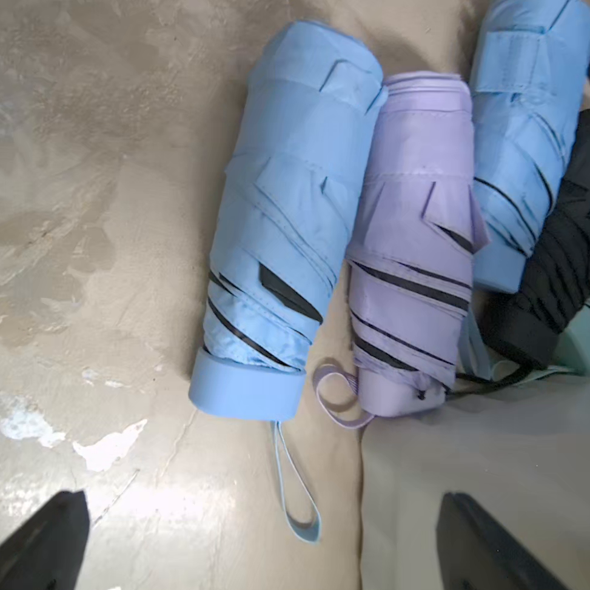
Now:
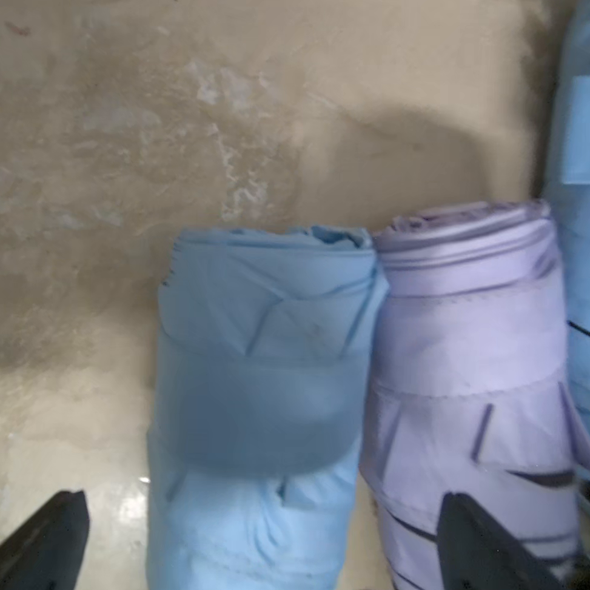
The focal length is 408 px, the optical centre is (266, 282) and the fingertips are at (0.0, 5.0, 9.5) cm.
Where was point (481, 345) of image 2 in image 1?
[434, 144]
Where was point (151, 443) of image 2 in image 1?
[230, 169]
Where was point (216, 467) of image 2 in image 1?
[288, 159]
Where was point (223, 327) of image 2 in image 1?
[309, 71]
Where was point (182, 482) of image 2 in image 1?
[269, 162]
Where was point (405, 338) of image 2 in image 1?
[391, 137]
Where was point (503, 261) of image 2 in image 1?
[449, 96]
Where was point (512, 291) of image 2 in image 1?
[452, 116]
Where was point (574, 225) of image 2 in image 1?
[481, 119]
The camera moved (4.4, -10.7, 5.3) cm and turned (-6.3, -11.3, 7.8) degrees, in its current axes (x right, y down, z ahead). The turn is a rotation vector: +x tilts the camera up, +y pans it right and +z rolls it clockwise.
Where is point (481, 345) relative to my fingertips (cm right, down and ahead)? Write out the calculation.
Match in image 1: (434, 144)
Lens distortion: small
Without the rotation = (434, 144) rotated by (6.3, 11.3, -7.8) degrees = (522, 42)
Disparity in y = 42 − 345 = -303 px
Pixels from centre = 42 − 282 = -240 px
Depth = (focal length × move down − pixels from centre × move ahead) / disparity = (408 × (-10.7) − (-240) × 5.3) / (-303) = (-4365.6 − (-1272)) / (-303) = -3093.6 / (-303) = 10.2 cm
Right of the camera = (x − centre x) × depth / focal length = (481 − 266) × 10.2 / 408 = 5.4 cm
Down from the camera = (y − centre y) × depth / focal length = (345 − 282) × 10.2 / 408 = 1.6 cm
From the fingertips = (right, down, depth) − fingertips = (5.4, 1.6, 10.2) − (0.0, 5.0, 9.5) = (5.4, -3.4, 0.7) cm
Is that point where the fingertips would close? no
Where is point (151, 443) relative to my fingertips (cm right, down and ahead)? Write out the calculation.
Match in image 1: (230, 169)
Lens distortion: small
Without the rotation = (230, 169) rotated by (6.3, 11.3, -7.8) degrees = (292, 120)
Disparity in y = 120 − 443 = -323 px
Pixels from centre = 120 − 282 = -162 px
Depth = (focal length × move down − pixels from centre × move ahead) / disparity = (408 × (-10.7) − (-162) × 5.3) / (-323) = (-4365.6 − (-858.6)) / (-323) = -3507 / (-323) = 10.9 cm
Right of the camera ≈ -3.1 cm
Down from the camera ≈ 4.0 cm
From the fingertips = (right, down, depth) − fingertips = (-3.1, 4.0, 10.9) − (0.0, 5.0, 9.5) = (-3.1, -1.0, 1.4) cm
Is that point where the fingertips would close? no
